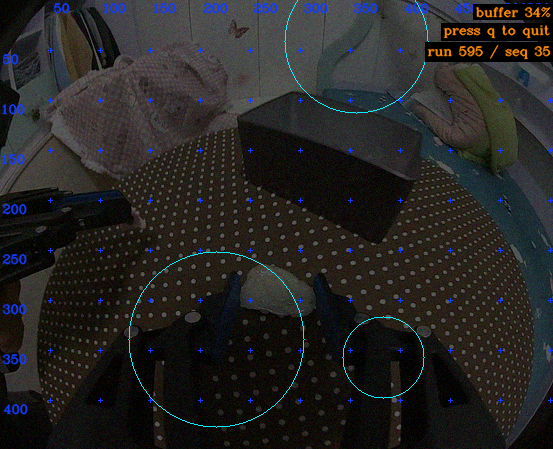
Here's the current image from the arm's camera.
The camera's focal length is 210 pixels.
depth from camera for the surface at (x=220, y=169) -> 22.5 centimeters
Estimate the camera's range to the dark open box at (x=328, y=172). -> 14.3 centimeters
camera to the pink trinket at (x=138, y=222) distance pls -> 13.9 centimeters
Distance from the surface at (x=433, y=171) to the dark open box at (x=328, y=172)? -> 19.6 centimeters
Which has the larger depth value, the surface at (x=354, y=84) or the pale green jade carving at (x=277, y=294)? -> The surface at (x=354, y=84)
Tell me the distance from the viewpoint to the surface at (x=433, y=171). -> 22.2 centimeters
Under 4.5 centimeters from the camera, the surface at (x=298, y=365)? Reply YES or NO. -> NO
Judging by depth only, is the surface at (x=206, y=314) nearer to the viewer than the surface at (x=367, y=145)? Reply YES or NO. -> YES
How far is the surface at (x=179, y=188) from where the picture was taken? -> 21.0 centimeters
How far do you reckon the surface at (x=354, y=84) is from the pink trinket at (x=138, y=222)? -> 155.1 centimeters
